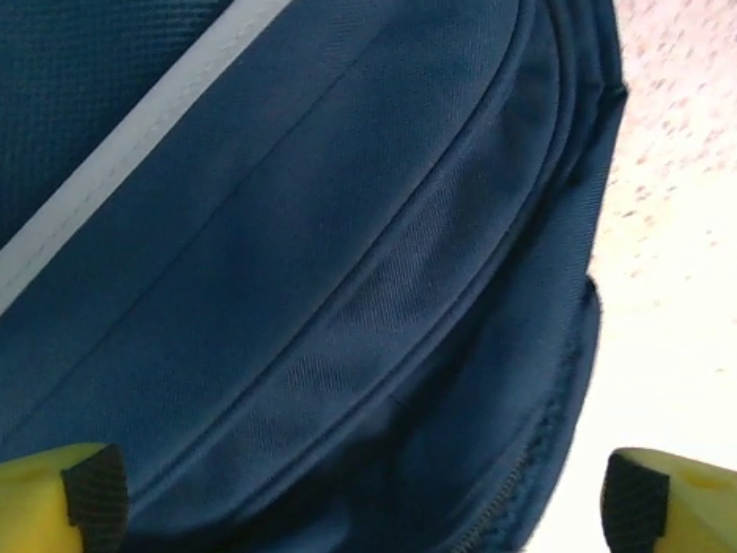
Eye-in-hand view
estimated 3D distance, the spot at column 126, row 55 to the spot at column 288, row 545 (centimetres) ... 12.7
the spot at column 126, row 55 camera range (centimetres) ... 13.6
distance from camera to the spot at column 104, row 106 (centimetres) ... 13.5
distance the spot at column 77, row 473 to the spot at column 459, row 451 (centimetres) ... 10.6
camera-to-spot at column 288, row 545 distance (centimetres) ... 16.0
line length the spot at column 104, row 106 to the spot at column 473, row 523 (centimetres) ... 13.5
